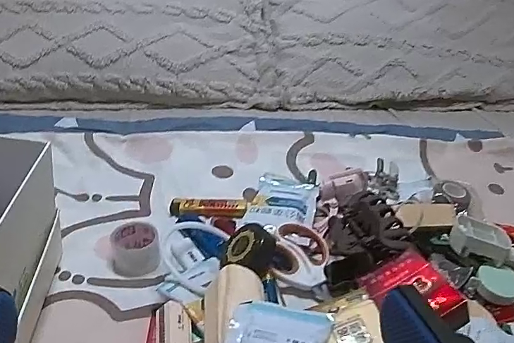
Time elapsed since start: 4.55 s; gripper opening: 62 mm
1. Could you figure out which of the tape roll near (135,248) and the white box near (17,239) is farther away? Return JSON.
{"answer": "tape roll"}
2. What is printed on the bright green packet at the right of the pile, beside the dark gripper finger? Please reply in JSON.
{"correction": "The packet beside the dark gripper finger is red, not green.", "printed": "a gold-coloured marking resembling a letter B"}
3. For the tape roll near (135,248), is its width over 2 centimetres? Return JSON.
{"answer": true}
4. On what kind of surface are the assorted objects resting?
A pale cloth with a cartoon-like pattern
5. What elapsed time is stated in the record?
4.55 s
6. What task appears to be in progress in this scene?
Sorting or picking up assorted small items
